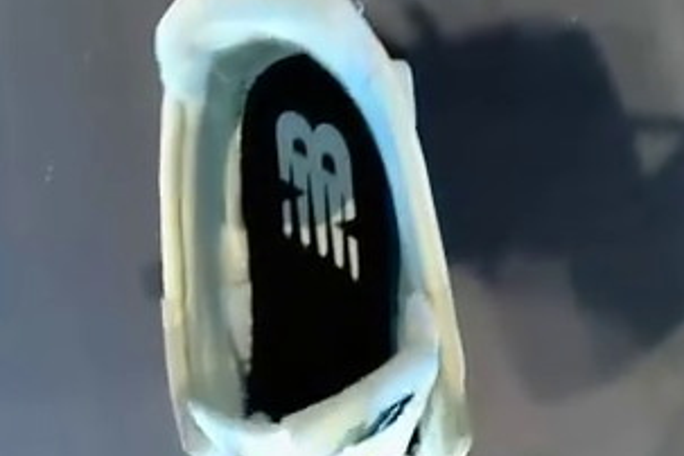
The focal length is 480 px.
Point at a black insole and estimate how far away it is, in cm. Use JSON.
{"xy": [319, 220], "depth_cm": 17.0}
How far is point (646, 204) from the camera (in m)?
0.19
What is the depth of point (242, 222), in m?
0.18
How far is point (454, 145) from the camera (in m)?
0.20
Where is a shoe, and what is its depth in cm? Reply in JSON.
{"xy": [310, 321], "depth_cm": 18.1}
